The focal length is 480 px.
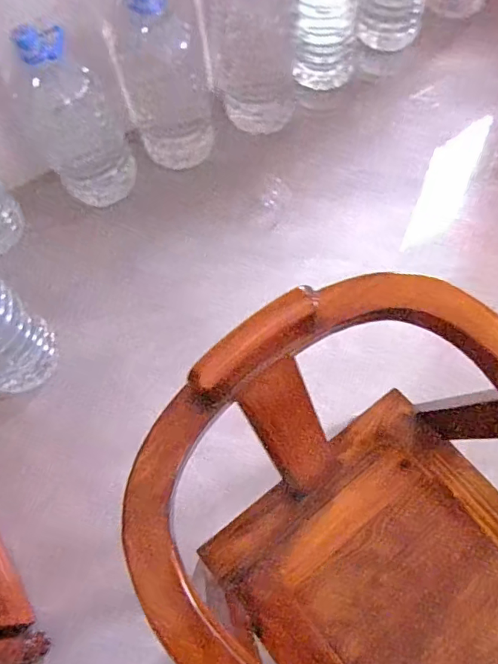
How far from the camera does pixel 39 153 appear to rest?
5.537 feet

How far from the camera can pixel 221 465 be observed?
118.2cm

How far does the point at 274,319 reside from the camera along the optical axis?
50.9 centimetres

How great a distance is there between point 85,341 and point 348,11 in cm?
132.9

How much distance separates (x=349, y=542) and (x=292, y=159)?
158.1 centimetres

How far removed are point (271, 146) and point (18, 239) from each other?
96.0cm

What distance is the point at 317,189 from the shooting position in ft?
6.739

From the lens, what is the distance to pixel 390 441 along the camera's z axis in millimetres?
830

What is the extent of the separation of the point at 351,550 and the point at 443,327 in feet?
1.370

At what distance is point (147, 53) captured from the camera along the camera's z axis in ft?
4.754

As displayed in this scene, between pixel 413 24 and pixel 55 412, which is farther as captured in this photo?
pixel 413 24

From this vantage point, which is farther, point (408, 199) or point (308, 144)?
point (408, 199)

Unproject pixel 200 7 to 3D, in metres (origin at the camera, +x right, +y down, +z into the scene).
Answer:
(-0.146, -1.017, 1.727)

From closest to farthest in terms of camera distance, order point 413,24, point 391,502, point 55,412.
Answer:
point 391,502 < point 55,412 < point 413,24

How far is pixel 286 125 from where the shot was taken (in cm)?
191.4

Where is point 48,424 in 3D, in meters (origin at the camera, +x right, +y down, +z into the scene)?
(-0.573, 0.273, 1.384)

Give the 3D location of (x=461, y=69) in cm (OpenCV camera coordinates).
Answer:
(83.9, -101.0, 199.9)

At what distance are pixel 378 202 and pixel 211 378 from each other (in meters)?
1.924

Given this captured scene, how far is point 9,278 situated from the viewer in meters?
1.523

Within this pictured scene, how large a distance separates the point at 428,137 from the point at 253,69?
0.824 meters

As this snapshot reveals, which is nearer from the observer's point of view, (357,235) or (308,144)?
(308,144)

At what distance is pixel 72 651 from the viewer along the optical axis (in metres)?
1.107

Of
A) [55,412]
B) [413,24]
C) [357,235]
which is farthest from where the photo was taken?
[357,235]
